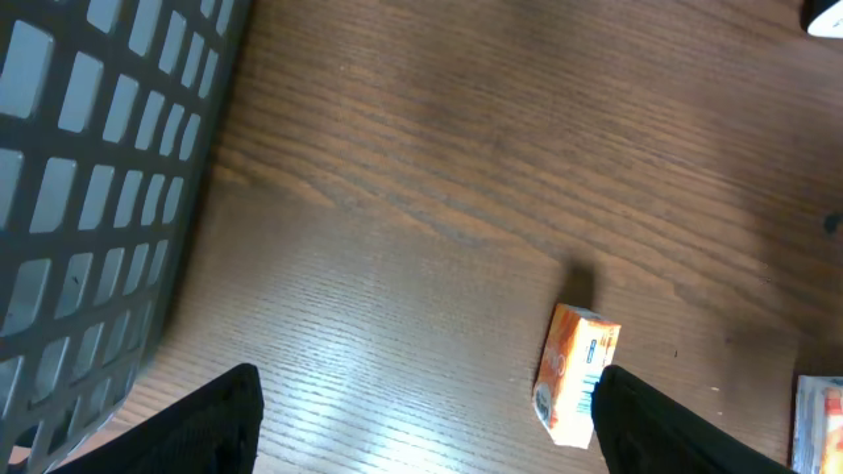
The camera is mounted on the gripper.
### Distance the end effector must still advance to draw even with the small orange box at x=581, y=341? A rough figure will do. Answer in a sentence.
Only counting the approach direction, the small orange box at x=581, y=341 is forward of the fingertip plane by 0.12 m.

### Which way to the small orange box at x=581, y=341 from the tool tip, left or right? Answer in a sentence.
Relative to the gripper, the small orange box at x=581, y=341 is on the right.

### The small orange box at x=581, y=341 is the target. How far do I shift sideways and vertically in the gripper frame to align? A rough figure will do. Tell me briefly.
Go 0.09 m right and 0.09 m down.

